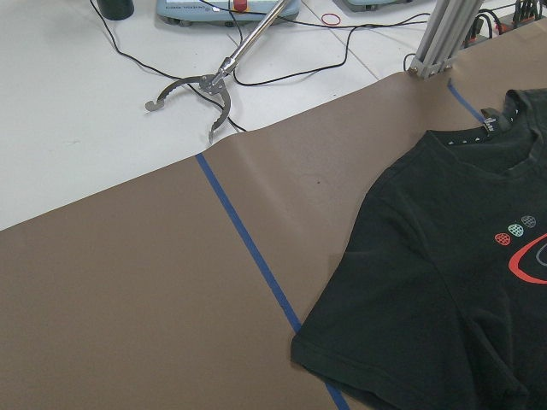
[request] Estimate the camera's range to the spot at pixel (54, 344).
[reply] 0.403 m or so.
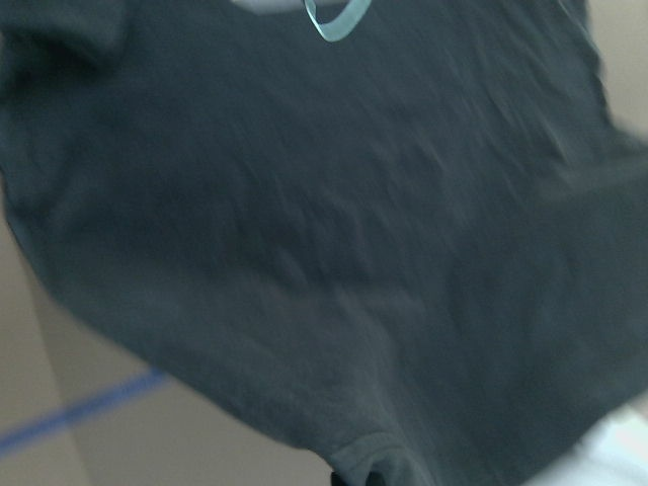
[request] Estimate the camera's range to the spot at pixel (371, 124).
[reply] 0.368 m or so.
